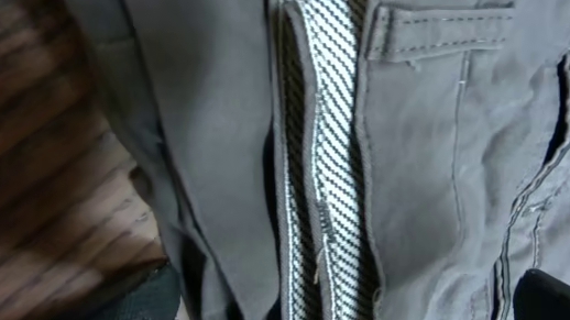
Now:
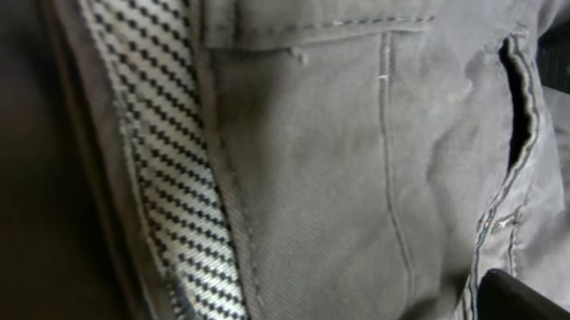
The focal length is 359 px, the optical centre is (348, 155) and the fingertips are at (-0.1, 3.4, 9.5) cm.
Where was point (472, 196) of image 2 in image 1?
[515, 180]
